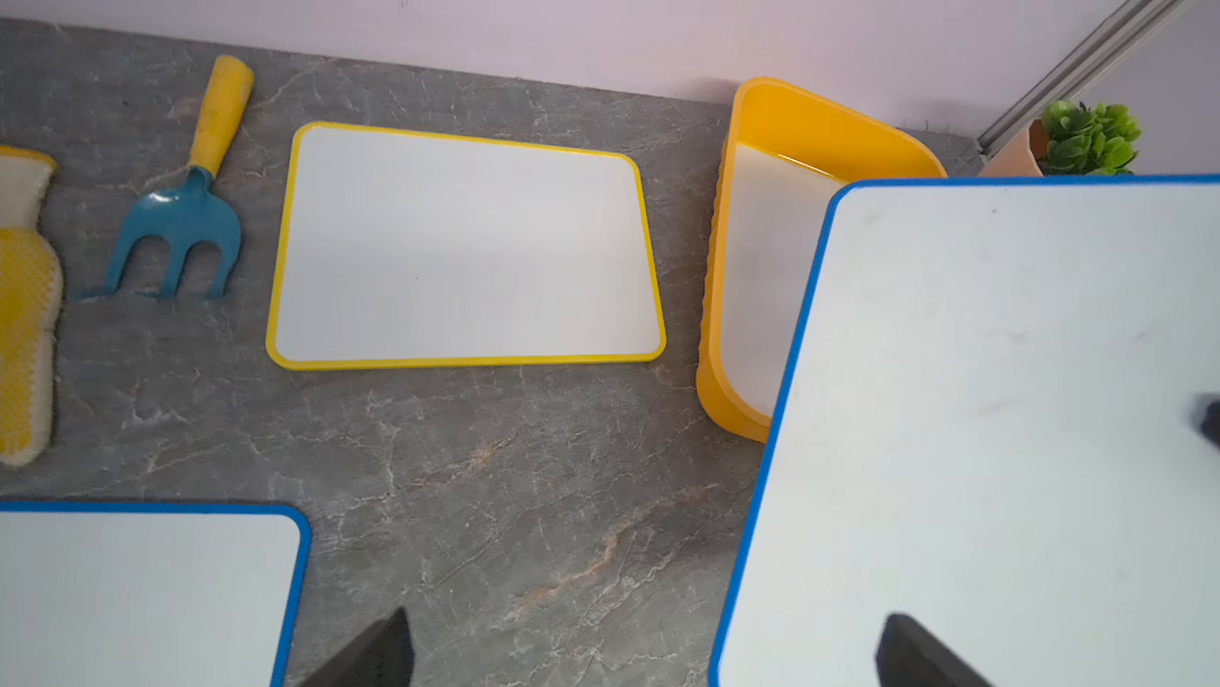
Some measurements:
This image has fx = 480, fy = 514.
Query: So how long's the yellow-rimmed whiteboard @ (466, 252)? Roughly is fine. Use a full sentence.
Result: Physically, the yellow-rimmed whiteboard @ (466, 252) is about 12 inches in length.
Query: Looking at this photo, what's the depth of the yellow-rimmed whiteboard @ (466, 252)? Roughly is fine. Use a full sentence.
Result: The distance from the camera to the yellow-rimmed whiteboard @ (466, 252) comes out to 16 inches.
